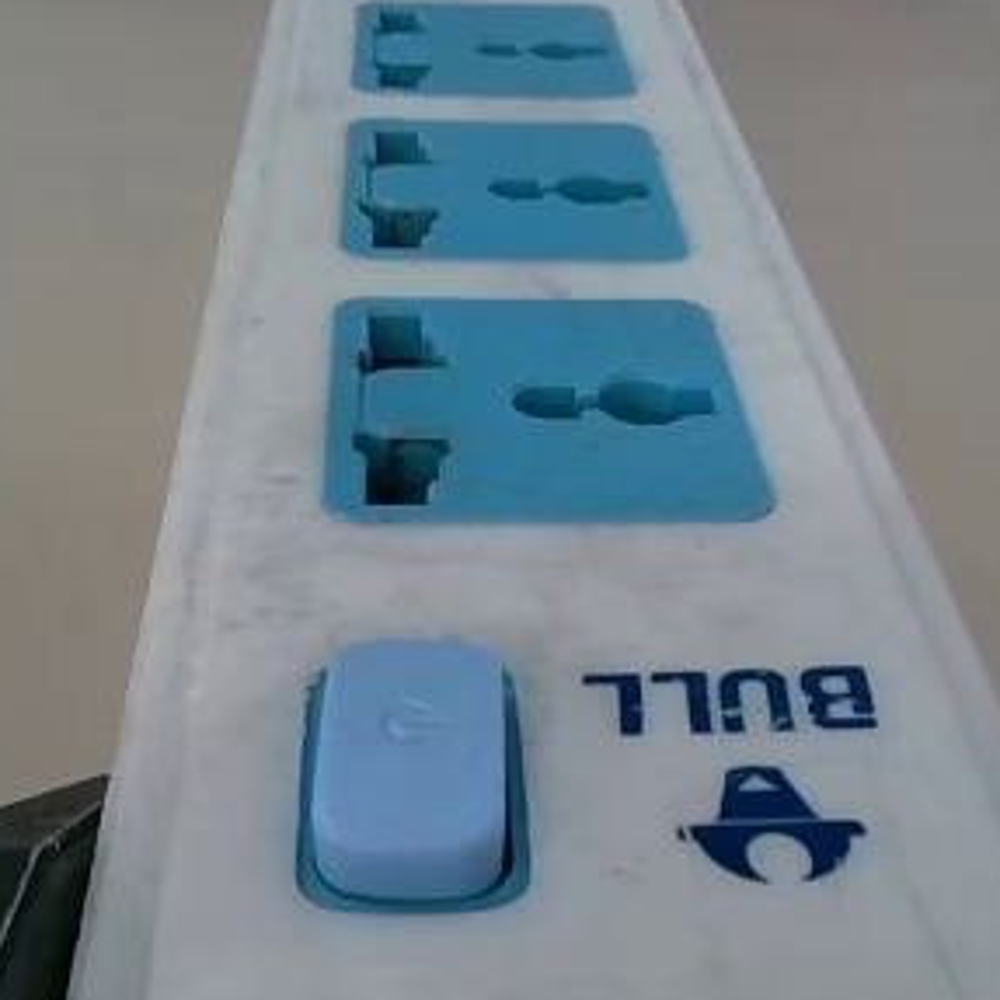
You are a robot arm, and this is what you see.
- Set the gripper width for the switch @ (x=409, y=743): how wide is it?
- about 1.0 centimetres
- Checking: how far is the power strip @ (x=587, y=907) from my camera right now?
- about 7.1 centimetres
